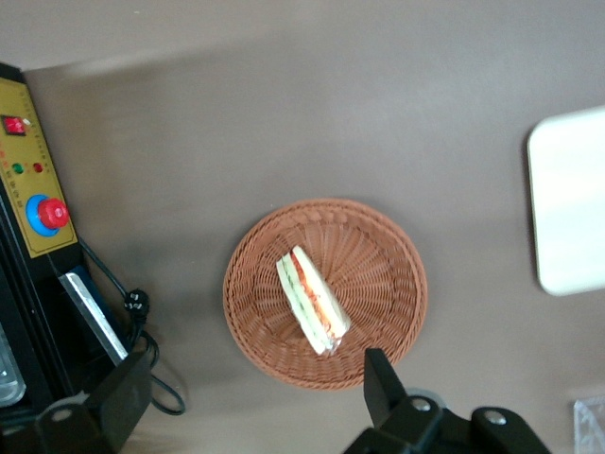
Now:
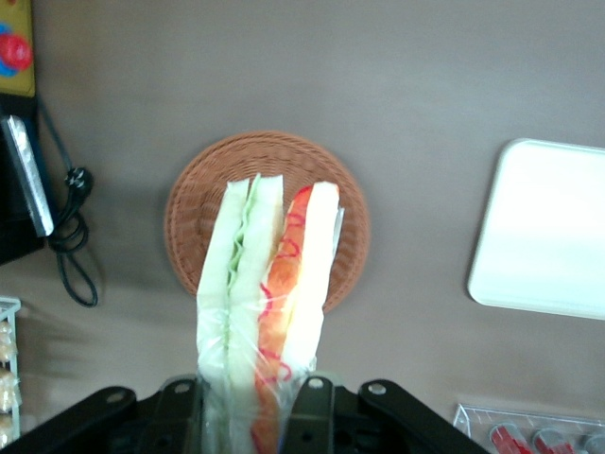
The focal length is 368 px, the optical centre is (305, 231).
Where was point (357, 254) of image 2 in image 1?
[417, 287]
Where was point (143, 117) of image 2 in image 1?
[175, 226]
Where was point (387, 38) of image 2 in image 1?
[376, 76]
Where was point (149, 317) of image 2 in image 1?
[237, 407]
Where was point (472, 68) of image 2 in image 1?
[468, 73]
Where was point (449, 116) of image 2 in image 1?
[461, 125]
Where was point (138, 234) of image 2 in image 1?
[203, 333]
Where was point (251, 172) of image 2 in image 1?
[290, 243]
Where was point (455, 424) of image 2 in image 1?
[577, 424]
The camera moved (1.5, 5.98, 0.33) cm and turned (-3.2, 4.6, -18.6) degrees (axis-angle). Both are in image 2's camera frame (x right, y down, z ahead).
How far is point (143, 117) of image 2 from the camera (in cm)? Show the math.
In image 1: (175, 226)
Lens distortion: small
Corrected for the turn = (175, 226) rotated by (3.2, -4.6, 18.6) degrees = (153, 158)
Shift in y = 158 − 117 = 41 px
Pixels from centre = 158 − 231 = -73 px
Depth = (focal length × move down − pixels from centre × move ahead) ÷ shift = (368 × 5.98 − (-73) × 0.33) ÷ 41 = (2200.64 − (-24.09)) ÷ 41 = 2224.73 ÷ 41 = 54.3 cm
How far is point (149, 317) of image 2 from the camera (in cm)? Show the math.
In image 1: (237, 407)
Lens distortion: small
Corrected for the turn = (237, 407) rotated by (3.2, -4.6, 18.6) degrees = (159, 351)
Shift in y = 351 − 317 = 34 px
Pixels from centre = 351 − 231 = 120 px
Depth = (focal length × move down − pixels from centre × move ahead) ÷ shift = (368 × 5.98 − 120 × 0.33) ÷ 34 = (2200.64 − 39.6) ÷ 34 = 2161.04 ÷ 34 = 63.6 cm
